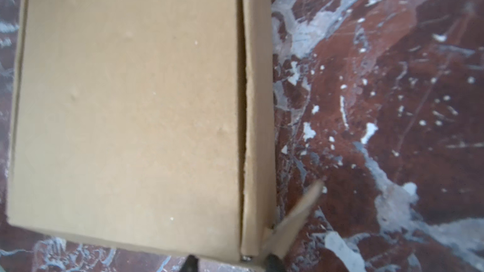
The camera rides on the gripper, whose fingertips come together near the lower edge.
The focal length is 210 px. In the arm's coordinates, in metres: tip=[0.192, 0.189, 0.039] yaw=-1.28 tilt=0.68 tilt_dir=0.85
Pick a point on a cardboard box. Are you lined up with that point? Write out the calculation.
Cardboard box: at (143, 152)
Where the gripper would land if lowered straight down: (252, 240)
Gap right in the picture: about -0.039 m
Gap up in the picture: about 0.046 m
Picture right, in the arm's axes = (cos(yaw), sin(yaw)) = (cos(-1.28), sin(-1.28)) = (0.287, -0.958)
Picture up, in the arm's axes = (-sin(yaw), cos(yaw)) = (0.958, 0.287)
Move = gap right * picture right + gap up * picture up = -0.039 * (0.287, -0.958) + 0.046 * (0.958, 0.287) = (0.033, 0.051) m
Goal = tip + move = (0.192, 0.189) + (0.033, 0.051) = (0.225, 0.240) m
Length of the move = sqrt(0.033^2 + 0.051^2) = 0.061 m
Lined up (within 0.02 m)? 0.061 >= 0.02, so no
